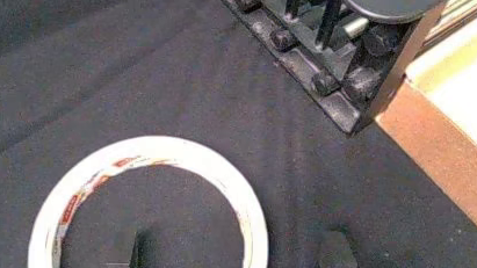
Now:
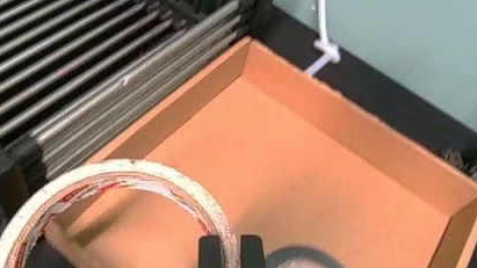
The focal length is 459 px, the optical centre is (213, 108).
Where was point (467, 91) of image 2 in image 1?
out of view
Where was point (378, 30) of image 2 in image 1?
out of view
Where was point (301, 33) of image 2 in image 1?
out of view
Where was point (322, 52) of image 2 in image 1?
out of view
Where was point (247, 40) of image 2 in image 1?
out of view
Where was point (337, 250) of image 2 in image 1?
out of view
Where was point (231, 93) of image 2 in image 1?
out of view
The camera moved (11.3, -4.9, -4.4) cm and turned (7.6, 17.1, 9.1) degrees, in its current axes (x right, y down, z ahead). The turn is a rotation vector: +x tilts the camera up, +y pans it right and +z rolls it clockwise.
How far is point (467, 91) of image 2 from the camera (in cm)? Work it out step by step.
Same point in image 1: out of view, so can't triangulate
Depth by eye ~ 37.5 cm
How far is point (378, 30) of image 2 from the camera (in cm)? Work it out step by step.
Same point in image 1: out of view, so can't triangulate
Depth by eye ~ 39.7 cm
